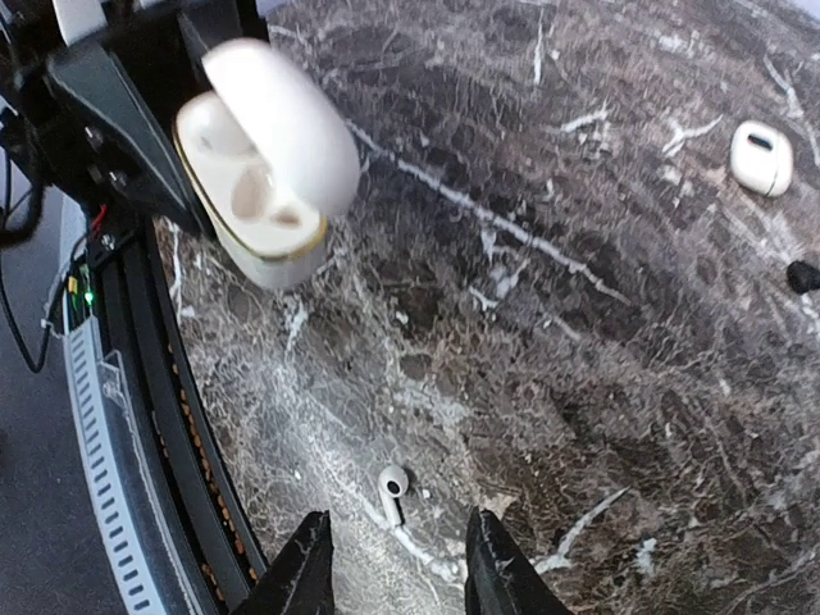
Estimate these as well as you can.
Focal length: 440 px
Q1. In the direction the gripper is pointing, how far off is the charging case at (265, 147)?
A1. Around 2 cm.

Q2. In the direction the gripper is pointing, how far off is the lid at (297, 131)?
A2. Around 2 cm.

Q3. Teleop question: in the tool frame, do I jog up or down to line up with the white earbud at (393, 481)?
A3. Down.

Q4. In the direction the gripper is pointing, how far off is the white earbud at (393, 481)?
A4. Around 8 cm.

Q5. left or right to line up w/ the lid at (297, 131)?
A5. Left.

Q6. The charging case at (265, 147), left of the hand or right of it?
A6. Left.

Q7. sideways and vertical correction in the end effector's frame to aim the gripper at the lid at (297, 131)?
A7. Left 2 cm, then up 8 cm.

